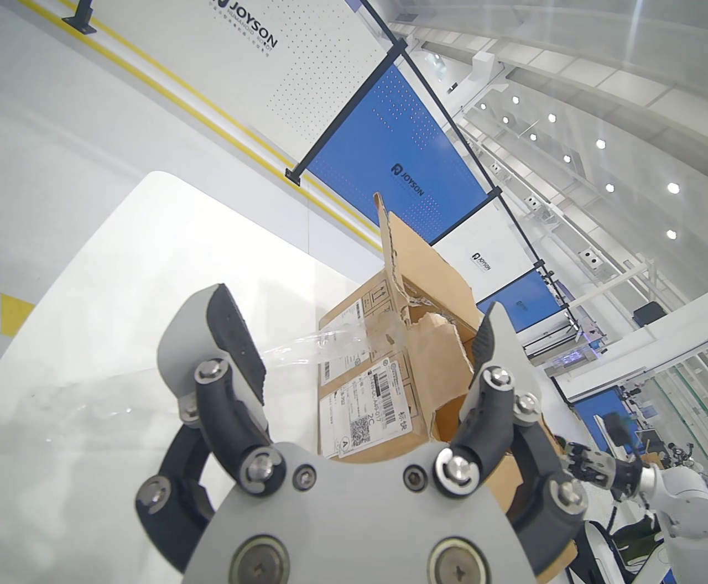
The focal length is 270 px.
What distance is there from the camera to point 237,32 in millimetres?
1408

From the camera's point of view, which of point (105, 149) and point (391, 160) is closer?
point (105, 149)

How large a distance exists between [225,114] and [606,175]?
24.987 ft

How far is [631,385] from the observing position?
4.500 meters

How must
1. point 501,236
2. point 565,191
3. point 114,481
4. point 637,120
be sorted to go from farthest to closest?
1. point 565,191
2. point 637,120
3. point 501,236
4. point 114,481

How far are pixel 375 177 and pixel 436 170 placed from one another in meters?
0.507

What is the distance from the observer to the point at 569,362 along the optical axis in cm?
478.5

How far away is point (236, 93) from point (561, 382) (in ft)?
21.178

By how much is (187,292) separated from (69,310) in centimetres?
10.9

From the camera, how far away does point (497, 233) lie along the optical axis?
9.027ft

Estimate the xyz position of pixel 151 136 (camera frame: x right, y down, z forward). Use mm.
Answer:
(-1029, -768, 1234)

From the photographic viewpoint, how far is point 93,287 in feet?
0.811

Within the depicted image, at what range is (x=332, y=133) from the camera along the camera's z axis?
1.889 metres

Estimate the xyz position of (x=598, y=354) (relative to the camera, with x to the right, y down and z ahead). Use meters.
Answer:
(4.405, 1.145, 4.675)

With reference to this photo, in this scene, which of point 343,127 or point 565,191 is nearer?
point 343,127

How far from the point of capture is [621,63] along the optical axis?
13.904ft

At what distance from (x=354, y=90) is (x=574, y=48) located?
6.189 metres

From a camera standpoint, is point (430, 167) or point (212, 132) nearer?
point (212, 132)

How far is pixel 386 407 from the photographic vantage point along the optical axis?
0.276m

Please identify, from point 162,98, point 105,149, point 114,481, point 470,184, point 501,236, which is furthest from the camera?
point 501,236

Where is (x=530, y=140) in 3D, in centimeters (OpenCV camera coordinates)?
(430.5, -386.5, 647.6)

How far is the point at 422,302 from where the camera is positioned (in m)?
0.452

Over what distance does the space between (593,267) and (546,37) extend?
4876 mm
